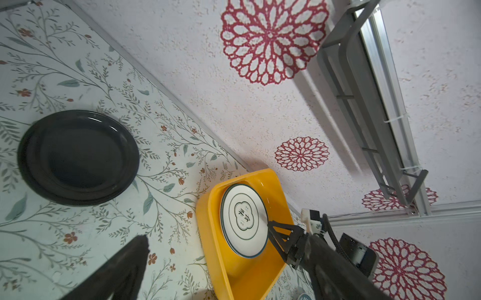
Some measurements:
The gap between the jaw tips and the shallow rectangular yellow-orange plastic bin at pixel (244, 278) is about 0.41 meters.
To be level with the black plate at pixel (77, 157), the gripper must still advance 0.17 meters.
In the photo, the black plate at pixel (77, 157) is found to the left of the gripper.
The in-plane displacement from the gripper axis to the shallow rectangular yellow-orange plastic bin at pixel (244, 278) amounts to 0.05 meters right and 0.37 meters down.
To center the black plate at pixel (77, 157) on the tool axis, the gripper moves 0.23 meters left and 0.04 meters down.
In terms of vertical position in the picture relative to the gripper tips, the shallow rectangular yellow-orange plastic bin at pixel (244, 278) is further down.
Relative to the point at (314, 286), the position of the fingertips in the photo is higher.
